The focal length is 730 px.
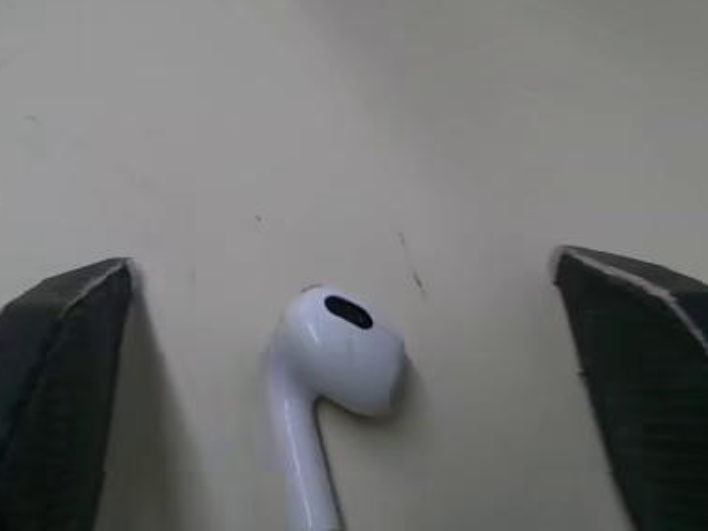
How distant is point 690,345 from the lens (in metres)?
0.075

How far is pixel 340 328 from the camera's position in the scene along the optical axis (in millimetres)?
95

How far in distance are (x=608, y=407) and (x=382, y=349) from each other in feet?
0.094

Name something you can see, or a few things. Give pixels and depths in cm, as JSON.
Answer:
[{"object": "earbud", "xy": [330, 369], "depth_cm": 9.2}]

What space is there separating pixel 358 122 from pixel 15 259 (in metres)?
0.057

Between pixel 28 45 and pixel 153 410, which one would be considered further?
pixel 28 45

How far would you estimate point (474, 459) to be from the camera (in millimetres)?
95

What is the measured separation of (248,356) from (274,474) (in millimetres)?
15

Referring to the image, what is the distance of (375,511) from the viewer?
9.2cm

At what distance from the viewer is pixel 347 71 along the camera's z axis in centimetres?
12.3

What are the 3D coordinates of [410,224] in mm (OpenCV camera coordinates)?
(8, -6, 110)

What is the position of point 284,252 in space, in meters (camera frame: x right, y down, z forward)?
(-0.010, -0.002, 0.105)

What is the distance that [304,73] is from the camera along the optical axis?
0.398 ft

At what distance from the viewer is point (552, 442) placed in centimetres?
9.7

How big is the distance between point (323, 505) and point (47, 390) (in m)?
0.036

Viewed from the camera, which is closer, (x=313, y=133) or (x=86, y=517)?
(x=86, y=517)

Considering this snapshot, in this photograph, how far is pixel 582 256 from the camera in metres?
0.104
